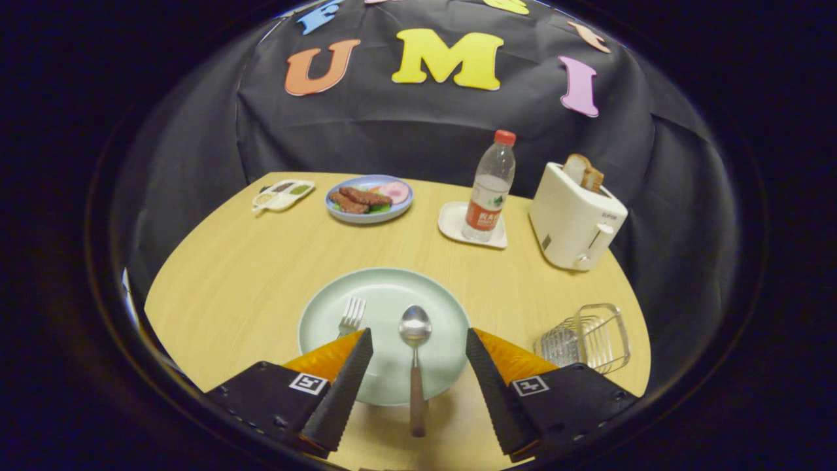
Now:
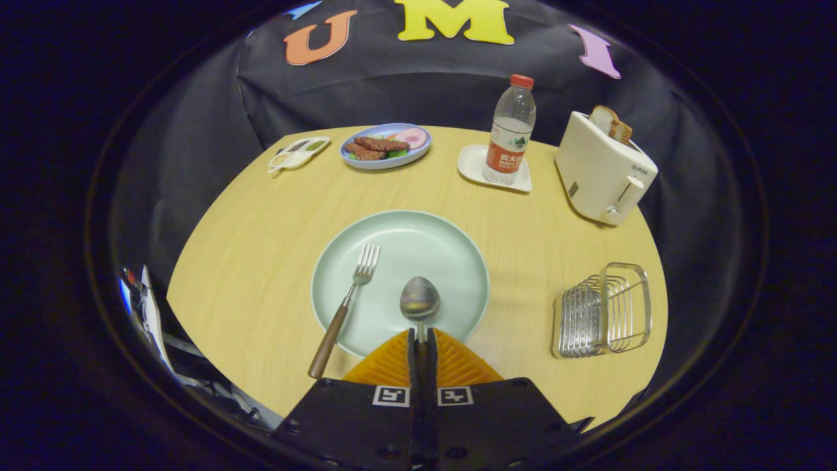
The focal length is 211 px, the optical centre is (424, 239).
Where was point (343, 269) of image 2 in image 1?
[329, 318]
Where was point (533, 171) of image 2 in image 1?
[508, 227]
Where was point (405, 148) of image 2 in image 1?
[388, 203]
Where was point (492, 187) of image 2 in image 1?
[470, 244]
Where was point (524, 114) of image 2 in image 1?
[504, 173]
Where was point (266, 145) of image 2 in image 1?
[250, 179]
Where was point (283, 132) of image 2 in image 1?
[269, 168]
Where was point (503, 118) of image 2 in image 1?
[484, 176]
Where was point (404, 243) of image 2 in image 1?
[388, 298]
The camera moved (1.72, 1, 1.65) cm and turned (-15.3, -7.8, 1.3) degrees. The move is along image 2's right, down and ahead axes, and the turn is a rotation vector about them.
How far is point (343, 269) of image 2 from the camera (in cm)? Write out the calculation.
In image 1: (329, 318)
Lens distortion: too large to triangulate
Estimated depth: about 24.7 cm
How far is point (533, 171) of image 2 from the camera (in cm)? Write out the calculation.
In image 1: (508, 227)
Lens distortion: too large to triangulate
Estimated depth: about 38.0 cm
